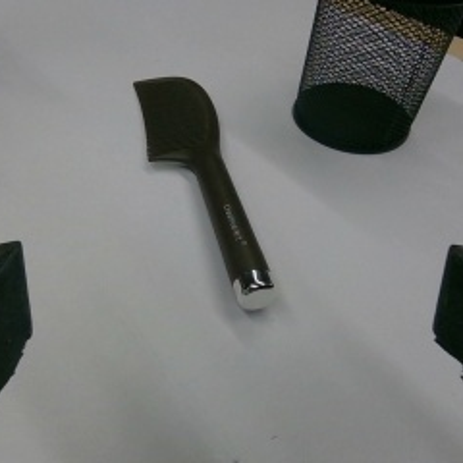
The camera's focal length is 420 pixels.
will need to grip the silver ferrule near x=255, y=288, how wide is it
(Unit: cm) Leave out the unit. 1.8
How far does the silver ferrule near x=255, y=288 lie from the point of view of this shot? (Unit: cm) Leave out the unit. 18.1
